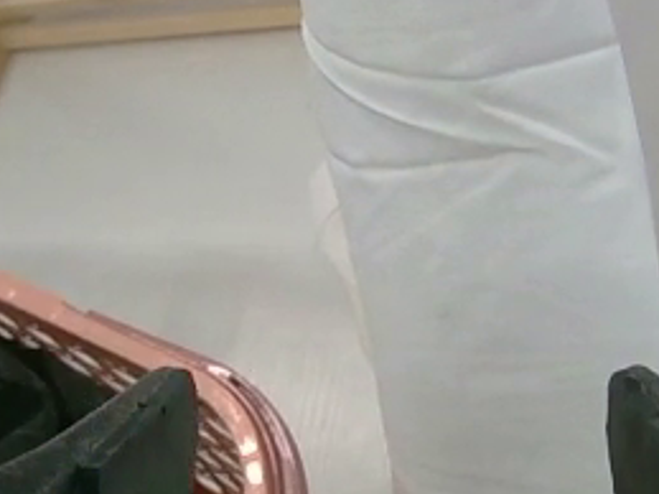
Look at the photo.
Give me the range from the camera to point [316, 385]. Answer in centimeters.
around 49.2 cm
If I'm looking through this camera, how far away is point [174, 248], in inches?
around 22.3 in
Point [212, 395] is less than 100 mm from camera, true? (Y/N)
N
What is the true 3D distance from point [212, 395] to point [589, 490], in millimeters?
around 110 mm
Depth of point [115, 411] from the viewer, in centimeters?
around 12.5 cm
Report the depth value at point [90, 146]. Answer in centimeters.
around 63.2 cm
